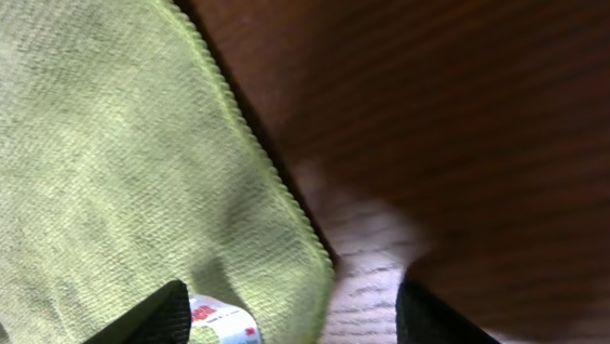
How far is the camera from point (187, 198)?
11.4cm

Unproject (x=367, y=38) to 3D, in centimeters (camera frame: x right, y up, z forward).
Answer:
(1.4, 3.1, 8.1)

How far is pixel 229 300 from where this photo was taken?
0.387 feet

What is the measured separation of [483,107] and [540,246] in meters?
0.033

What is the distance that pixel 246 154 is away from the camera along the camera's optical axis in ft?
0.329

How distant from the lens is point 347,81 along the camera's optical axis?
8.5cm

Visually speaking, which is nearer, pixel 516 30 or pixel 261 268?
pixel 516 30

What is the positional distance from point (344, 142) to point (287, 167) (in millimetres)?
18

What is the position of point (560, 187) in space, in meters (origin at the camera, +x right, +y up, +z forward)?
(0.053, -0.003, 0.074)

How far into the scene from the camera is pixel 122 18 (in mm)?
105

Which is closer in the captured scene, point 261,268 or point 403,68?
point 403,68

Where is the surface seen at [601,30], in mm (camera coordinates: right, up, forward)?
(54, 25, 66)

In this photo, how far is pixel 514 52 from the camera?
7.1 centimetres

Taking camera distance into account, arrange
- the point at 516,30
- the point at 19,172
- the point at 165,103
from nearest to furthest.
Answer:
the point at 516,30
the point at 165,103
the point at 19,172

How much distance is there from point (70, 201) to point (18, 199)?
0.120 feet

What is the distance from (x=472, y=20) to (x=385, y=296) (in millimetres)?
70

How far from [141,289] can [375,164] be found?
0.107m

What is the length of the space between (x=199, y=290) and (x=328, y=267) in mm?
52

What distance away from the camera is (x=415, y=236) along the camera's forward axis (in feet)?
0.291

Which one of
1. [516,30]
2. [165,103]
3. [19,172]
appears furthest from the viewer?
[19,172]

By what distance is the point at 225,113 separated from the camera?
100 millimetres

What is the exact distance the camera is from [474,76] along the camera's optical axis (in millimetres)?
75

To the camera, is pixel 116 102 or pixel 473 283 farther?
pixel 116 102
